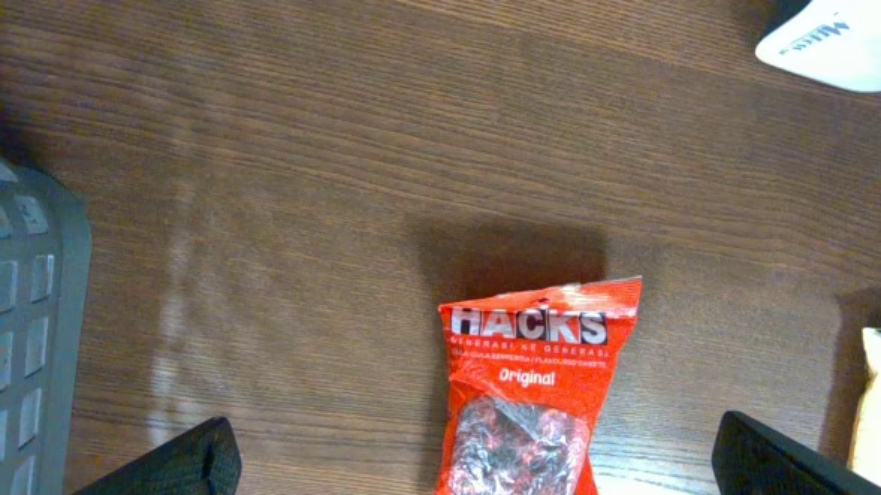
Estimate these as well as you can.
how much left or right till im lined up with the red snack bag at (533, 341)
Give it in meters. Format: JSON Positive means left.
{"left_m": -0.030}
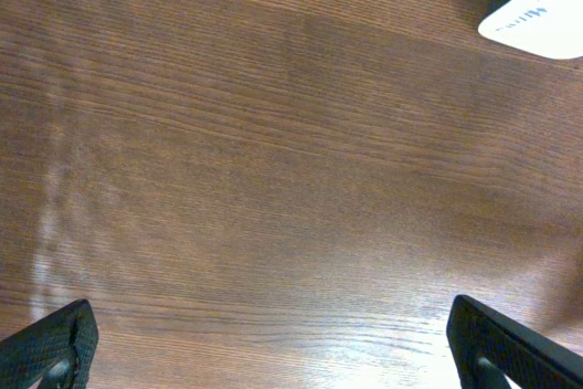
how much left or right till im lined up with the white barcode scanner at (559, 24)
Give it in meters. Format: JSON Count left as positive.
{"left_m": -0.199}
